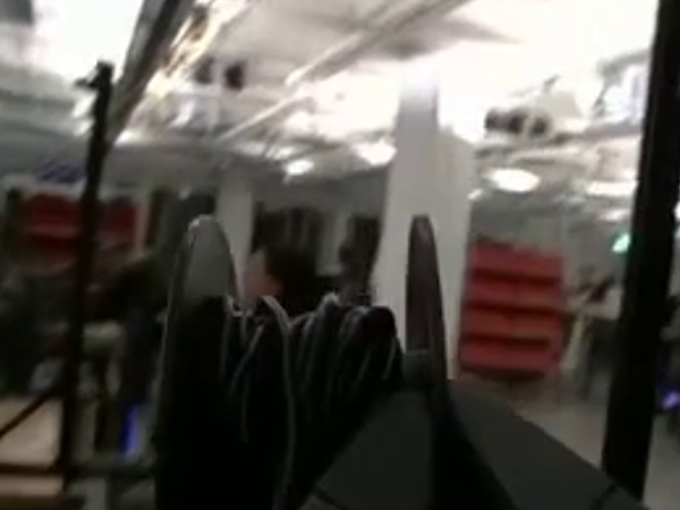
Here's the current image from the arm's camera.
Q: Tell me the distance from the camera to pixel (550,210).
A: Its depth is about 5.52 metres.
Q: How far from pixel (655,221) is pixel (411,192)?
A: Just about 4.69 metres.
Q: Say which is more distant from the camera: pixel (511,487) or pixel (655,221).
A: That would be pixel (655,221).
Q: Checking: how far is pixel (380,448) from my camera right now?
A: Pixel (380,448) sits about 0.08 metres away.
Q: Depth estimate for pixel (411,192), please.
A: Estimated at 5.45 metres.
